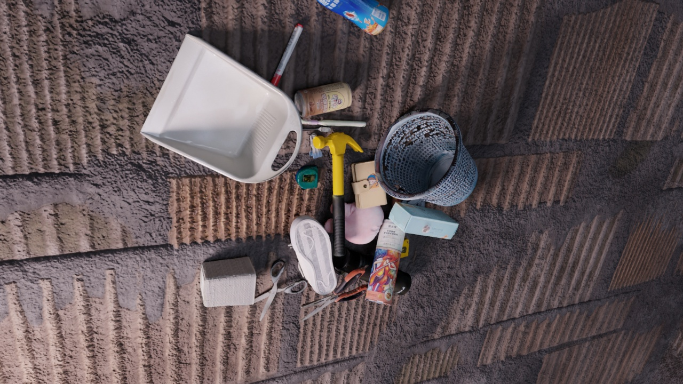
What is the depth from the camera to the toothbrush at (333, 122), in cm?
111.8
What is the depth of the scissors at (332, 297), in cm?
125.2
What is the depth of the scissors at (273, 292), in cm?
124.5
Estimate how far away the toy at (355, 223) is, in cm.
124.4
